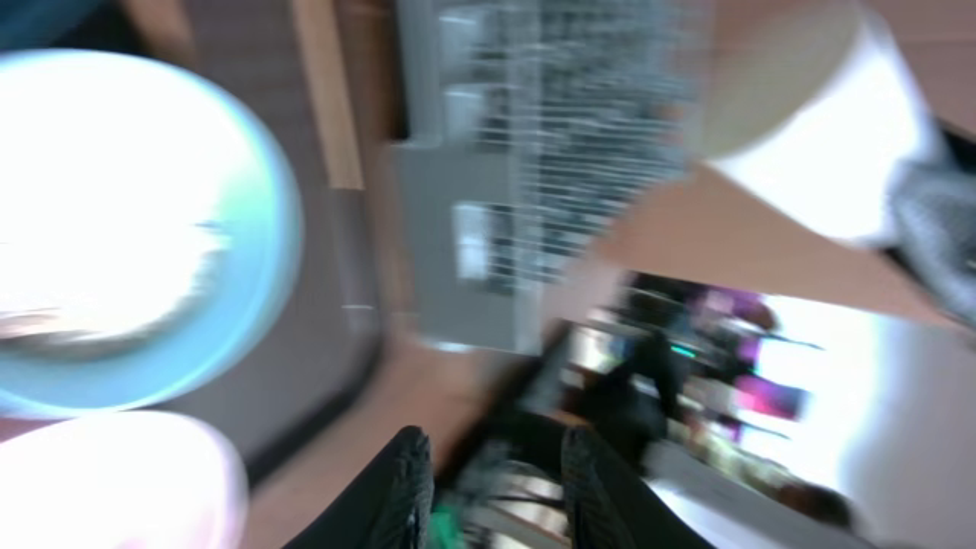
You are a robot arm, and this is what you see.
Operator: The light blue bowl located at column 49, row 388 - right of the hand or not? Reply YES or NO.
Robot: NO
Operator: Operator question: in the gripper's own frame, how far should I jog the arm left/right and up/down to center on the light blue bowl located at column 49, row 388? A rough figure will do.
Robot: Go 14 centimetres left and 3 centimetres down.
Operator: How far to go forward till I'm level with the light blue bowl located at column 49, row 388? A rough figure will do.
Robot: 6 centimetres ahead.
